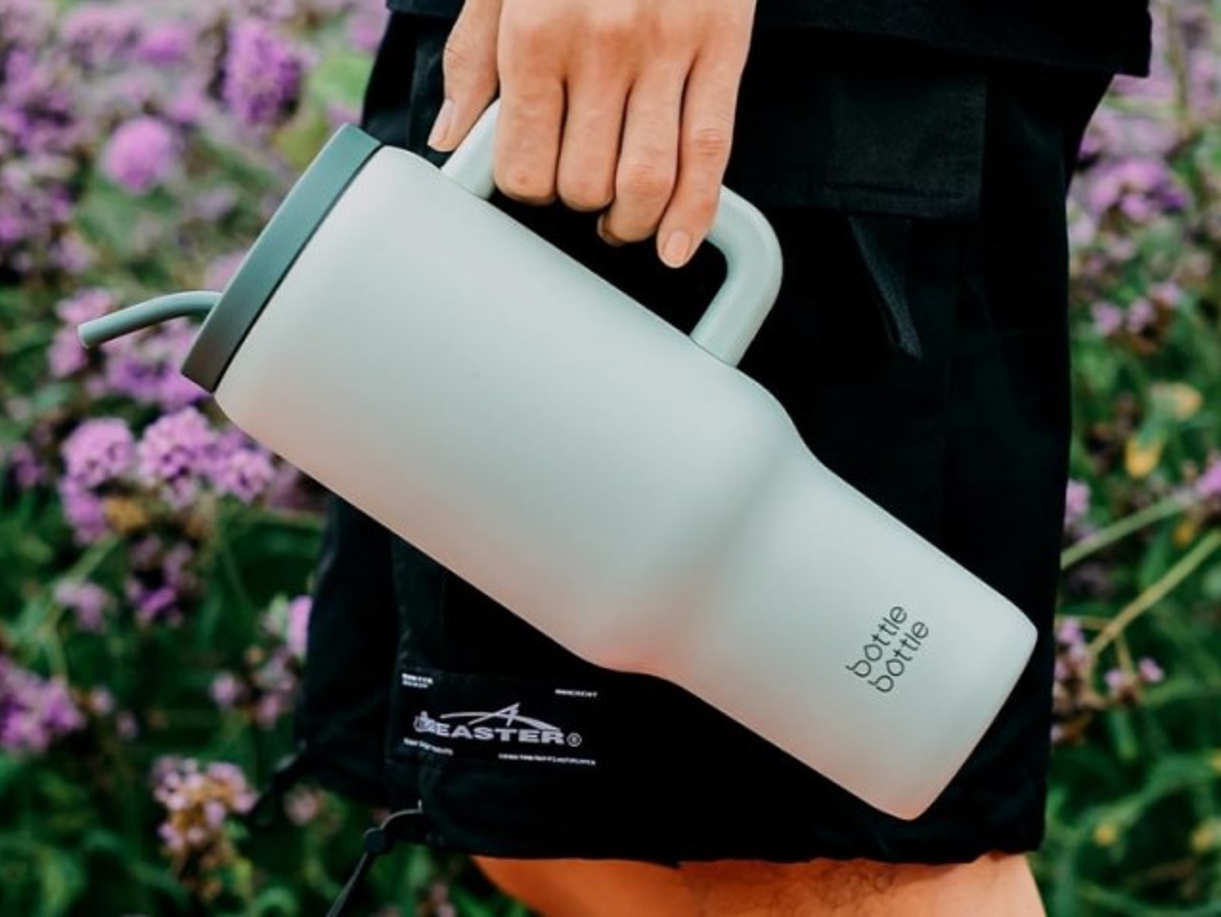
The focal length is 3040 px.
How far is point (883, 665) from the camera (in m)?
0.942
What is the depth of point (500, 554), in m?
0.937
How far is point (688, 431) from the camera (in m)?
0.915
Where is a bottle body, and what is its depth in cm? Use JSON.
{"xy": [617, 483], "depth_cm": 91.4}
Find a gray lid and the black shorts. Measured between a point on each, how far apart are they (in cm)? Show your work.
Gray lid: at (276, 253), depth ~ 91.4 cm
Black shorts: at (873, 406), depth ~ 100.0 cm
Gap in the image plane ~ 19.5 cm
Depth gap = 100.0 - 91.4 = 8.6 cm
Straight-line distance = sqrt(gap in the image plane**2 + depth gap**2) = sqrt(19.5**2 + 8.6**2) = 21.3 cm
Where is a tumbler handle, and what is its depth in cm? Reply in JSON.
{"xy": [726, 236], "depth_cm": 94.2}
